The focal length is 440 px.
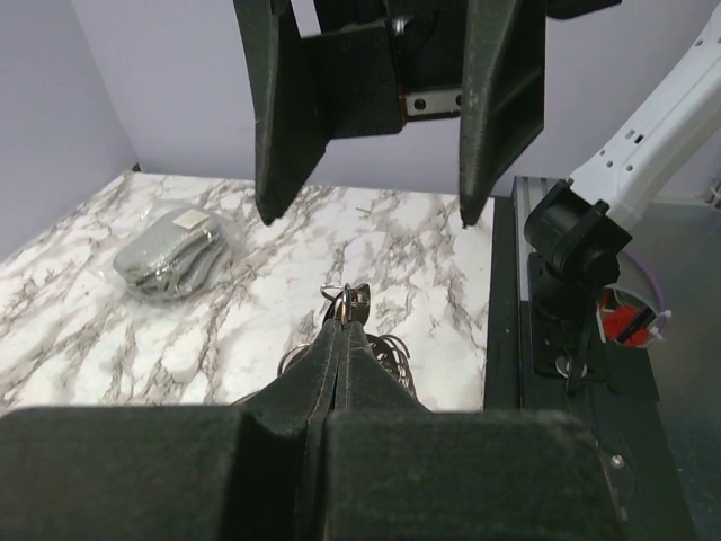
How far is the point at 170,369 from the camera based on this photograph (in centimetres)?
48.4

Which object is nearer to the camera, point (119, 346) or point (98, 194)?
point (119, 346)

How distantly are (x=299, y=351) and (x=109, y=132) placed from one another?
0.638 m

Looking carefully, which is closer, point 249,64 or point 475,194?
point 475,194

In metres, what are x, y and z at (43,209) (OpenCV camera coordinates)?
(-0.527, -0.110, 0.719)

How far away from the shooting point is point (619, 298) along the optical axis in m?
0.528

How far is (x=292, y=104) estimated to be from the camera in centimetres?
18.5

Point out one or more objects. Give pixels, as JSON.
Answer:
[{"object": "clear plastic bag", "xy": [169, 254]}]

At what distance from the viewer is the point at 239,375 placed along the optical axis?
47.2 cm

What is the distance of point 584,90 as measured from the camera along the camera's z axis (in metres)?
0.635

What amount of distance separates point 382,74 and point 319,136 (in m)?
0.040

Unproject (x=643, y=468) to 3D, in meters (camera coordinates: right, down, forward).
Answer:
(0.238, 0.163, 0.370)

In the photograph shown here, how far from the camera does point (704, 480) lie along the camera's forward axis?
360 mm

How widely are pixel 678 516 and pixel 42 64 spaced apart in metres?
0.977

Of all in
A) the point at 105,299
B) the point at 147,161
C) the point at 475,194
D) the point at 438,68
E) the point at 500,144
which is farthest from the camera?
the point at 147,161

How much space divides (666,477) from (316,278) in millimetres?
419

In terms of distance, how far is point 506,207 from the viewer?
0.689 metres

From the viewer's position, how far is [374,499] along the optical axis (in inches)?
1.17
